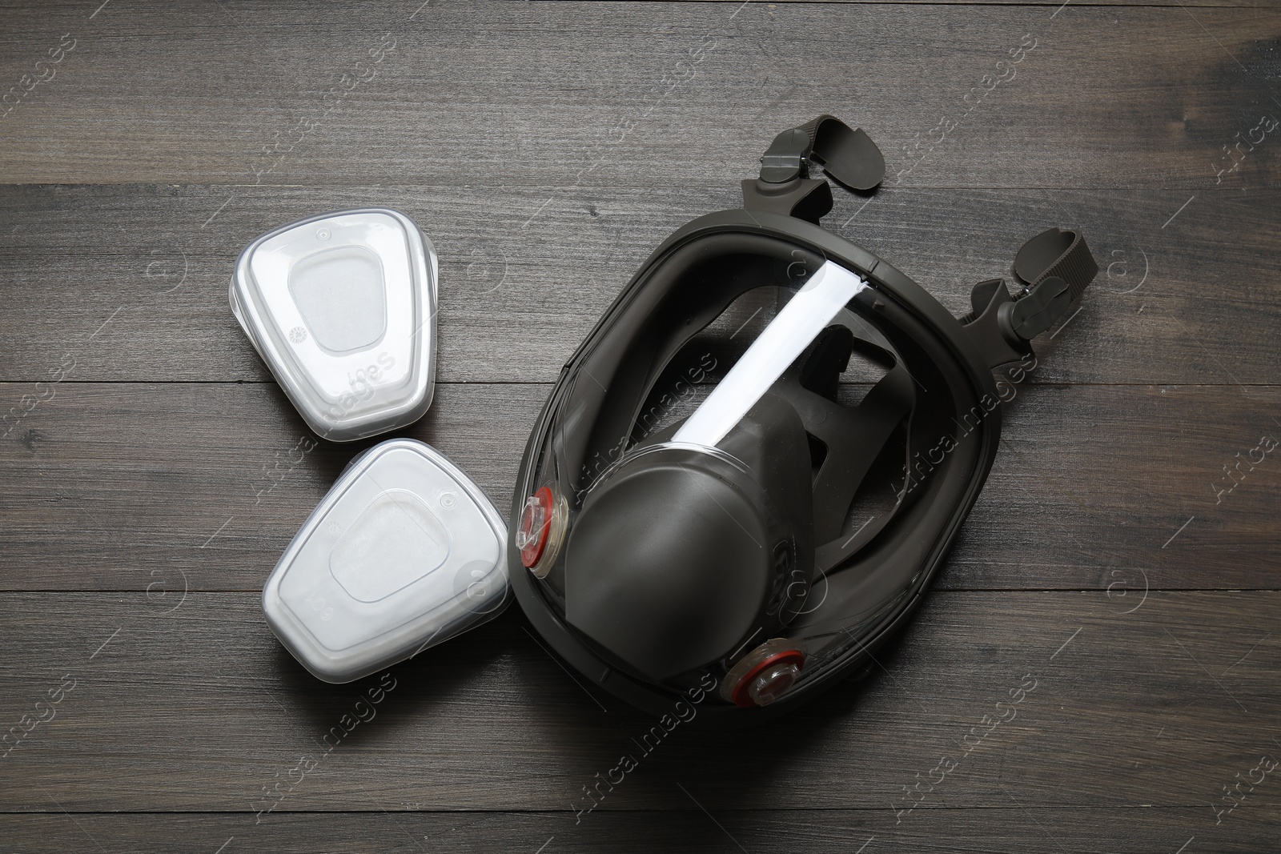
Prompt: Tell me the distance between the black plastic clip at 1041,297 and the plastic filter lid at 388,565.
Options: 15.2 cm | 7.9 cm | 29.3 cm | 56.6 cm
Response: 29.3 cm

Prompt: Which object, the plastic filter lid at 388,565 or point 748,18, has more distance to the camera?
Options: the plastic filter lid at 388,565 | point 748,18
Response: point 748,18

Prompt: How far would I have to move to get from the black strap buckle at 794,170 to point 284,512 in a straight line?
Options: 14.0 cm | 26.9 cm | 7.3 cm
Response: 26.9 cm

Prompt: how far between point 748,18 and point 685,316
Options: 110.2 cm | 31.5 cm | 58.9 cm | 16.8 cm
Response: 16.8 cm

Prompt: In this picture, how far from the camera is the black plastic clip at 1041,297?
Options: 45.9 cm | 86.3 cm | 24.4 cm | 162.1 cm
Response: 45.9 cm

Prompt: Tell me how far into the scene the black strap buckle at 794,170 sits, measured from the camera.
Options: 26.1 cm | 47.9 cm
Response: 47.9 cm

